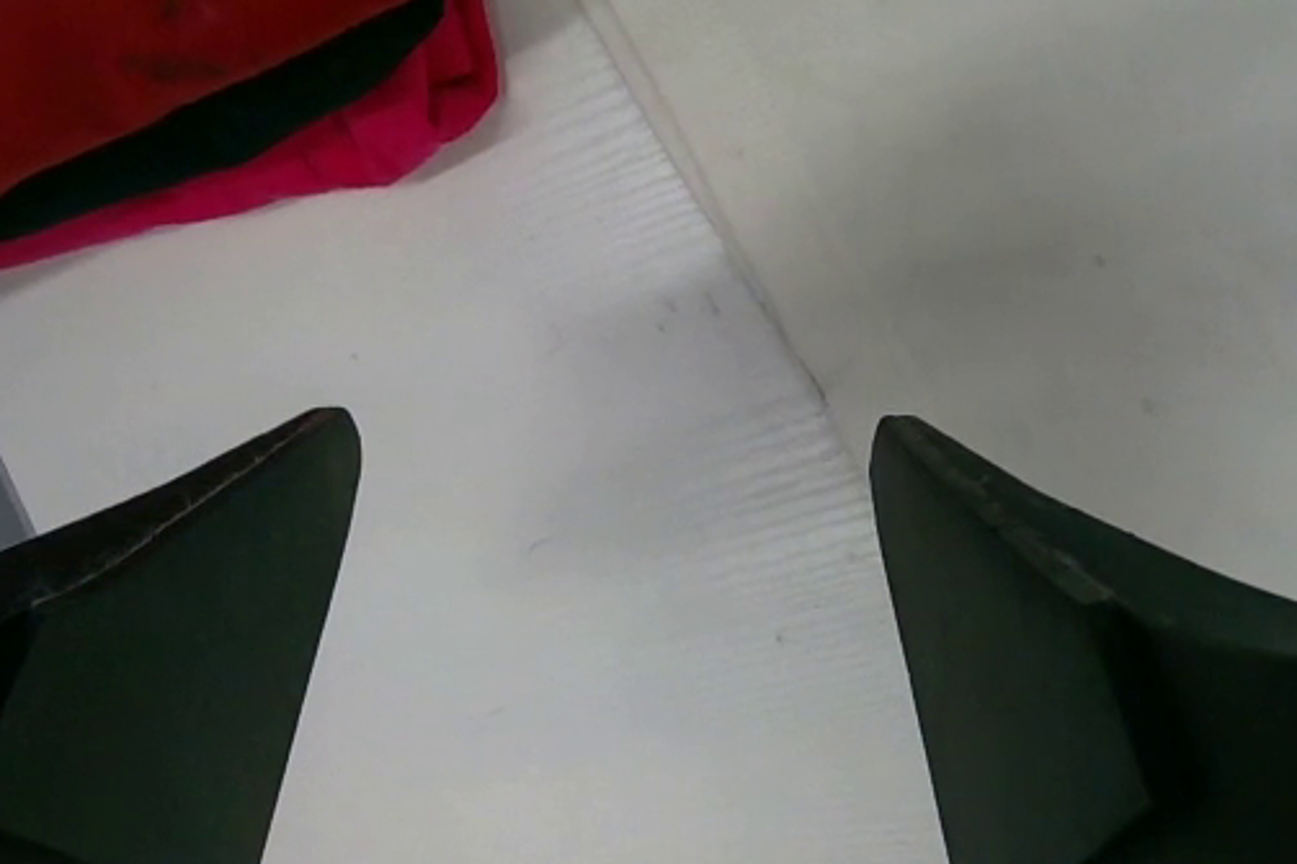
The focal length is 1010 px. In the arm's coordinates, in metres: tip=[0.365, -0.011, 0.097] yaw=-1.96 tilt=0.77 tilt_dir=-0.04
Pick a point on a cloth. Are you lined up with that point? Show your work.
Cloth: at (377, 140)
Where the gripper would land, going straight down: (739, 338)
Error right in the picture ≈ -0.074 m
Error up in the picture ≈ 0.043 m
Picture right, in the arm's axes = (cos(yaw), sin(yaw)) = (cos(-1.96), sin(-1.96)) = (-0.379, -0.925)
Picture up, in the arm's axes = (-sin(yaw), cos(yaw)) = (0.925, -0.379)
Move = error right * picture right + error up * picture up = -0.074 * (-0.379, -0.925) + 0.043 * (0.925, -0.379) = (0.068, 0.052) m
New position = tip + move = (0.365, -0.011) + (0.068, 0.052) = (0.433, 0.041) m
Length of the move = sqrt(0.068^2 + 0.052^2) = 0.086 m
Lined up (within 0.02 m)? 0.086 >= 0.02, so no
